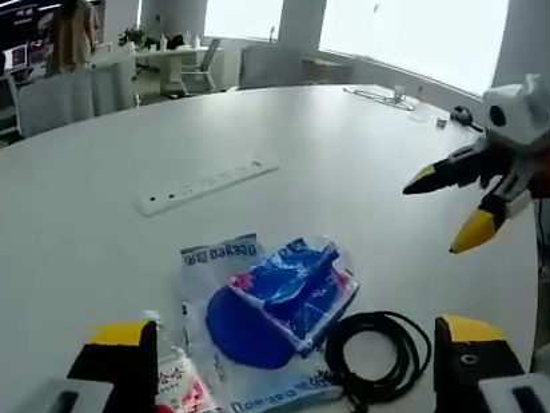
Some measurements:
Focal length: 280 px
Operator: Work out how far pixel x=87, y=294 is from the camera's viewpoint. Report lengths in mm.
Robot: 271 mm
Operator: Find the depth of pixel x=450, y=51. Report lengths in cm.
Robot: 172.9 cm
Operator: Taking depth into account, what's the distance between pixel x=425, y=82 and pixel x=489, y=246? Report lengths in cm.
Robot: 211.3 cm
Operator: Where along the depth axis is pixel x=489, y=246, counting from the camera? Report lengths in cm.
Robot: 41.8 cm
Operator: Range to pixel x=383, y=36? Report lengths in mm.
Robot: 2096 mm
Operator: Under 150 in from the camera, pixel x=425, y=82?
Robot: yep
